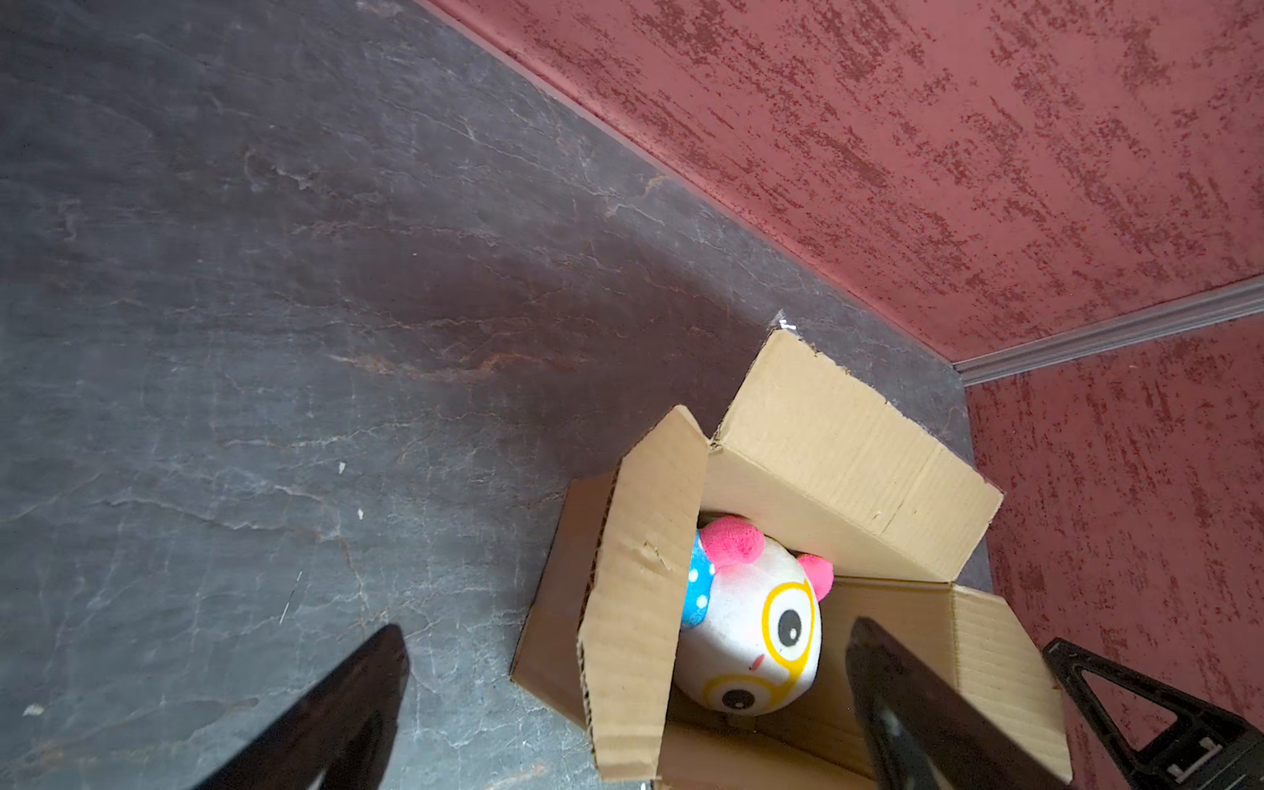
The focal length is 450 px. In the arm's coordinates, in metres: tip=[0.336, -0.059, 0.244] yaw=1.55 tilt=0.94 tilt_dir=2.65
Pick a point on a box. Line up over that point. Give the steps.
Box: pixel (818, 462)
Where the gripper would land: (427, 590)
Gap right in the image ≈ 0.169 m
Gap up in the image ≈ 0.065 m
Image right, in the arm's axes = (cos(yaw), sin(yaw)) = (cos(1.55), sin(1.55)) = (0.021, 1.000)
Image up, in the arm's axes = (-sin(yaw), cos(yaw)) = (-1.000, 0.021)
Move = gap right × image right + gap up × image up = 0.169 × (0.021, 1.000) + 0.065 × (-1.000, 0.021) = (-0.061, 0.170) m
Target = tip + move = (0.336, -0.059) + (-0.061, 0.170) = (0.275, 0.111) m
Distance to move = √((-0.061)² + 0.170²) = 0.181 m
Lined up to begin with (within 0.02 m)? 0.181 ≥ 0.02, so no
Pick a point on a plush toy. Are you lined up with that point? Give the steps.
Plush toy: pixel (748, 651)
Where the gripper would land: (427, 590)
Gap right in the image ≈ 0.185 m
Gap up in the image ≈ -0.036 m
Image right, in the arm's axes = (cos(yaw), sin(yaw)) = (cos(1.55), sin(1.55)) = (0.021, 1.000)
Image up, in the arm's axes = (-sin(yaw), cos(yaw)) = (-1.000, 0.021)
Move = gap right × image right + gap up × image up = 0.185 × (0.021, 1.000) + (-0.036) × (-1.000, 0.021) = (0.040, 0.184) m
Target = tip + move = (0.336, -0.059) + (0.040, 0.184) = (0.376, 0.125) m
Distance to move = √(0.040² + 0.184²) = 0.188 m
Lined up (within 0.02 m)? 0.188 ≥ 0.02, so no
